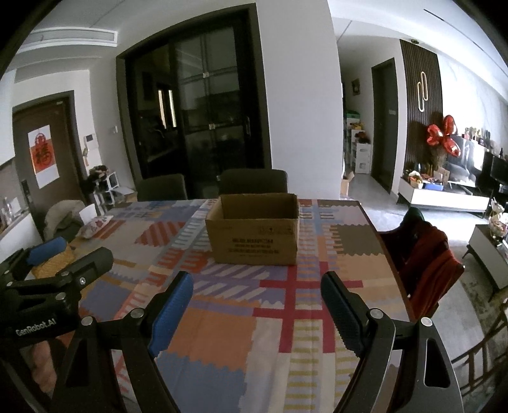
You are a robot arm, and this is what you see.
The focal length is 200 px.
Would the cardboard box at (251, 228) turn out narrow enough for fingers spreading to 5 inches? no
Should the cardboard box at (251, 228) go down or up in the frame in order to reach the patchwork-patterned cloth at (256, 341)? down
